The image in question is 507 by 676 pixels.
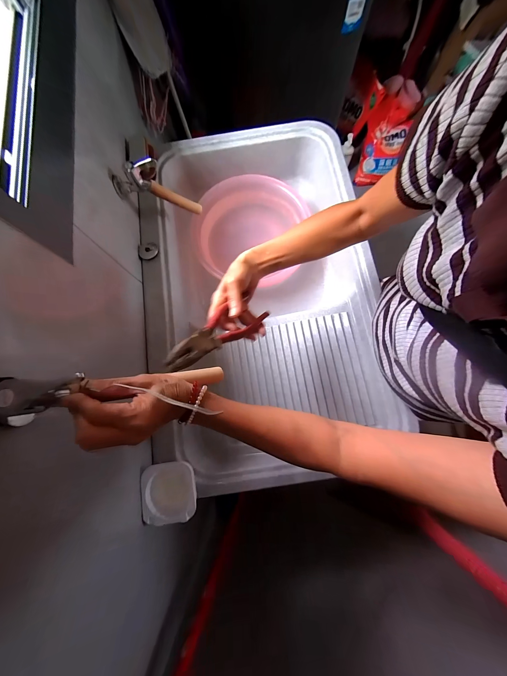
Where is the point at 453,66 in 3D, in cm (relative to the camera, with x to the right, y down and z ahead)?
(106.4, -144.6, 120.5)

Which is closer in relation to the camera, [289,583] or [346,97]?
[289,583]

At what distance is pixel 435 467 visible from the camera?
0.198 metres

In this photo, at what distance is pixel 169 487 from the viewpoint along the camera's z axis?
0.434m

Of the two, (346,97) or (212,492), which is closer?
(212,492)

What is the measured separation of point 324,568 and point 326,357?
609mm

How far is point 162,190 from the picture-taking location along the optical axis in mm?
525

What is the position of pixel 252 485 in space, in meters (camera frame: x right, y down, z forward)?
(-0.002, 0.296, 0.454)

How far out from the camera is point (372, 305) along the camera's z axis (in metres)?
0.528

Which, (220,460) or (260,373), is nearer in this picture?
(220,460)

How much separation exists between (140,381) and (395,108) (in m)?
1.940

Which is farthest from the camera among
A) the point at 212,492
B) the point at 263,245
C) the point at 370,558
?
the point at 370,558

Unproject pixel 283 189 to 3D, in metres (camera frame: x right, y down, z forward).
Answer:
(0.093, -0.461, 0.704)

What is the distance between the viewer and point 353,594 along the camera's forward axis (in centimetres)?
57.4

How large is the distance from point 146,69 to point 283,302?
2.714 feet

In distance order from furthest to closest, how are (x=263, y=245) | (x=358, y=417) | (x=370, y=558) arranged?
(x=370, y=558), (x=358, y=417), (x=263, y=245)

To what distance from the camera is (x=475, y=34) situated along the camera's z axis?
107.4 cm

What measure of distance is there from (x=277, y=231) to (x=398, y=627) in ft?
3.508

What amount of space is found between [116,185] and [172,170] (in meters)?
0.216

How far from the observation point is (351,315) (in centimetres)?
54.9

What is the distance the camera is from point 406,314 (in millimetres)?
354

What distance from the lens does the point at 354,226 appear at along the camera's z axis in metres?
0.348

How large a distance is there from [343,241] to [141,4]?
93.3 cm
